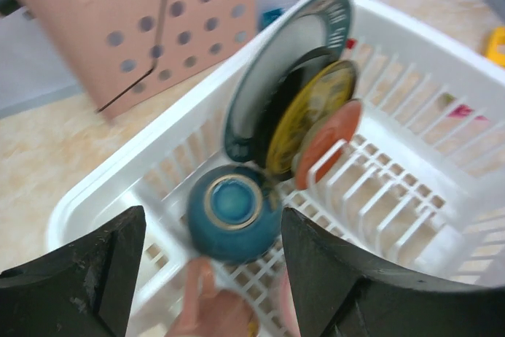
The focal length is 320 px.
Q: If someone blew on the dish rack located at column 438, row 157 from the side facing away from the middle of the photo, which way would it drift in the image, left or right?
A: left
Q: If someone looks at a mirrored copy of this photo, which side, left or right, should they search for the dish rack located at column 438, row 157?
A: left
